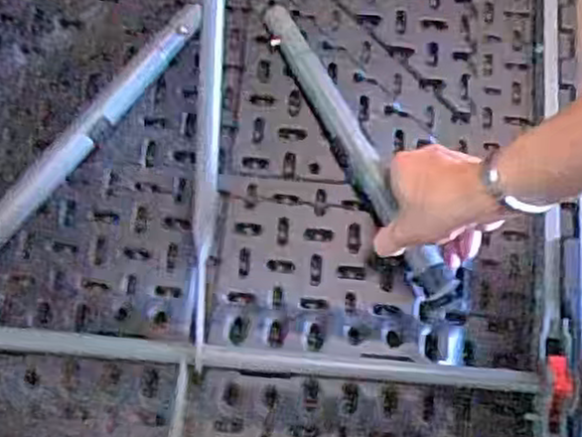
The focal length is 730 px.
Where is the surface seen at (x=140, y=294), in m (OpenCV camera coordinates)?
(-0.122, 0.062, 0.590)

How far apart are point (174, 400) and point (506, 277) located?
289 mm

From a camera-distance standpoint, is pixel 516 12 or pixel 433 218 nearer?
pixel 433 218

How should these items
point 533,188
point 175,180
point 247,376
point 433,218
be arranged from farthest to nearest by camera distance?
point 175,180, point 247,376, point 433,218, point 533,188

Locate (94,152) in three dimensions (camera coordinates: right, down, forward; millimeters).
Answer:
(-168, -56, 631)

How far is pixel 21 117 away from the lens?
2.136 feet

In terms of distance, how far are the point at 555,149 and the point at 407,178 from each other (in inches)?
5.14

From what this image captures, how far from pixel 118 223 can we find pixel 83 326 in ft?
0.308

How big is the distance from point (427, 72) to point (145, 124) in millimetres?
257

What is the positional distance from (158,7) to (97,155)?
0.497 ft

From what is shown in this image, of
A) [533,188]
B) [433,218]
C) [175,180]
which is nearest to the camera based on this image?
[533,188]

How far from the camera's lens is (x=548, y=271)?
23.15 inches

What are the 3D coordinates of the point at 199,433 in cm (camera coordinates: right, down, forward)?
(-7.1, 16.7, 56.0)

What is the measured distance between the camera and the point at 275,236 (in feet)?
2.012

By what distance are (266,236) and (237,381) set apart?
0.123 meters

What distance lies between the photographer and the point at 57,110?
2.137ft

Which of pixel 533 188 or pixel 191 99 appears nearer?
pixel 533 188

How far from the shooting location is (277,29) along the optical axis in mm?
668

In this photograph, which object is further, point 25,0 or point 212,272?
point 25,0

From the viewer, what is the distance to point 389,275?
60.4cm

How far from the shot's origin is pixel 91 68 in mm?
662

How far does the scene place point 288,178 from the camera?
0.632 metres

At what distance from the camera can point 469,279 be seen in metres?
0.607
